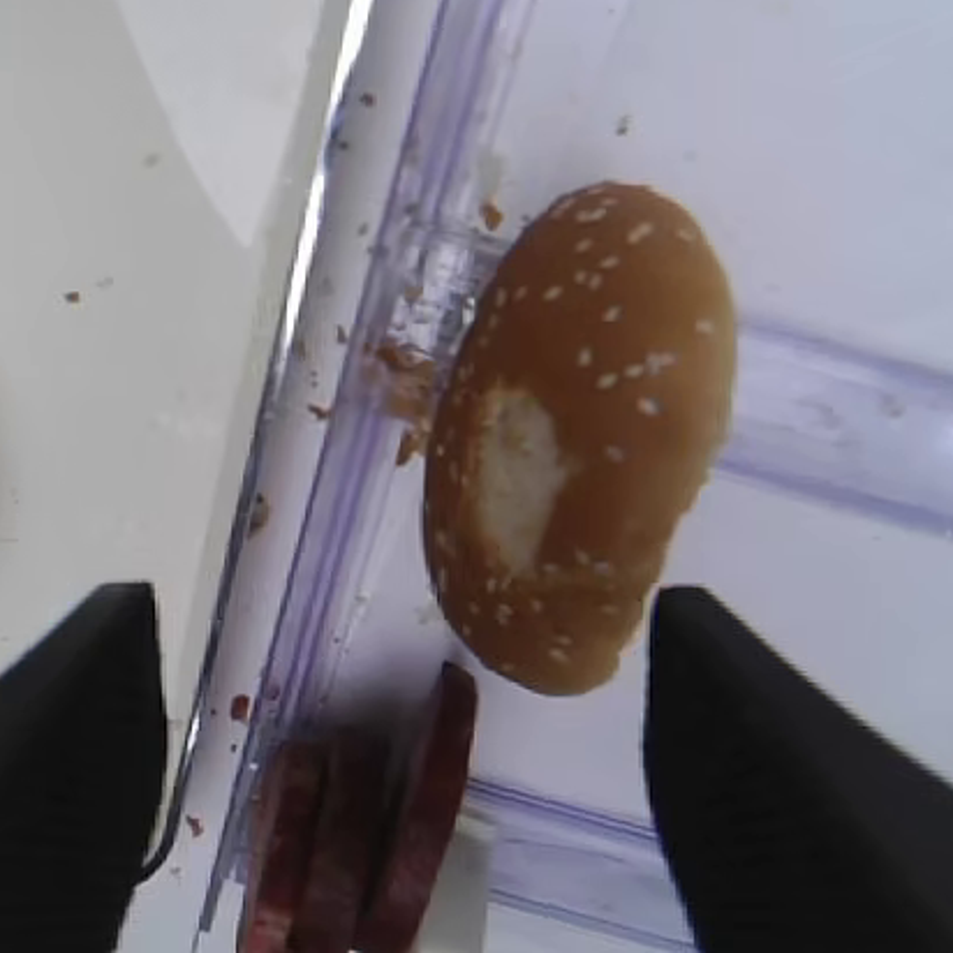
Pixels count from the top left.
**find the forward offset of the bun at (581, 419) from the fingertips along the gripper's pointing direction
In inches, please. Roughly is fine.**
2 inches

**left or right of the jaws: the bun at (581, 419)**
right

